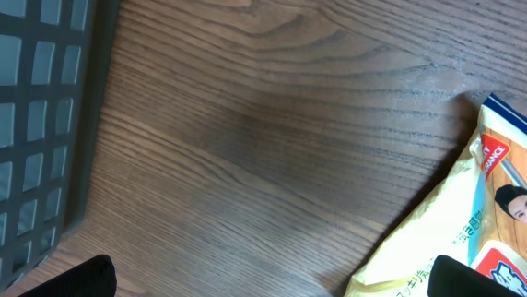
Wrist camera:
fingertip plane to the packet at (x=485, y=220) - 84 mm
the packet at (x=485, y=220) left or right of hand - right
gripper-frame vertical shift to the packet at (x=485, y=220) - down: 42 mm
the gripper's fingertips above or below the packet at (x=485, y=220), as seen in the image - below
